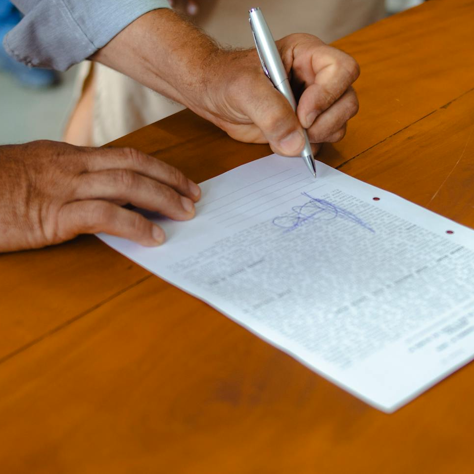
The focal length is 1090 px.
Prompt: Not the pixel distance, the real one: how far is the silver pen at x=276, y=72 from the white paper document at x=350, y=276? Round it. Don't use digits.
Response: twenty centimetres

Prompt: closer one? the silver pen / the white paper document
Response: the white paper document

